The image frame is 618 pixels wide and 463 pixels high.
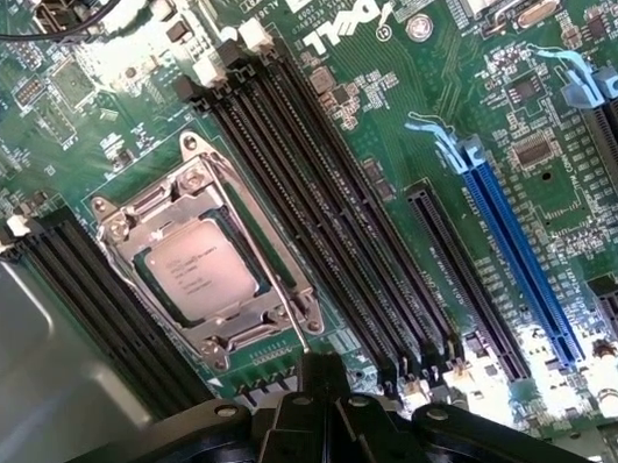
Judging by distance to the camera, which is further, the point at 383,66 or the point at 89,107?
the point at 89,107

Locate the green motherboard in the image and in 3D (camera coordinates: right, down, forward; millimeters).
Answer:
(378, 109), at (25, -43, 166)

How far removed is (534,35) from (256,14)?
0.301ft

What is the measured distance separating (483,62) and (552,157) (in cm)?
4.1

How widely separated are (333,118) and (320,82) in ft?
0.045

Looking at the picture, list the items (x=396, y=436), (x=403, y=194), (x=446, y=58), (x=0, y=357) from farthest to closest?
(x=0, y=357) > (x=403, y=194) > (x=446, y=58) > (x=396, y=436)

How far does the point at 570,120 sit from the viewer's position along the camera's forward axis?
157mm

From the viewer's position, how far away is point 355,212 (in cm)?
18.1

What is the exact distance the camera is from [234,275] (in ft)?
0.641

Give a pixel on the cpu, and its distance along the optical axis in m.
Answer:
[201,270], 0.197 m

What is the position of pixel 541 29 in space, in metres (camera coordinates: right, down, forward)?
(0.073, -0.063, 0.148)

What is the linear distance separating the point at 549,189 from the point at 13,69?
0.714 feet

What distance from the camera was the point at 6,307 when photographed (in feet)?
0.698

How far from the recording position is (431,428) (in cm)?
9.9

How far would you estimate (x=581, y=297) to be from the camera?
0.588 feet

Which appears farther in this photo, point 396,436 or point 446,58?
point 446,58

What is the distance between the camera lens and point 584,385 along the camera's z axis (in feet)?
0.634

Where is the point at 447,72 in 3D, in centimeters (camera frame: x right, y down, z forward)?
(4.7, -5.3, 15.8)

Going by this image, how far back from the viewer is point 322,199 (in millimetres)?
181
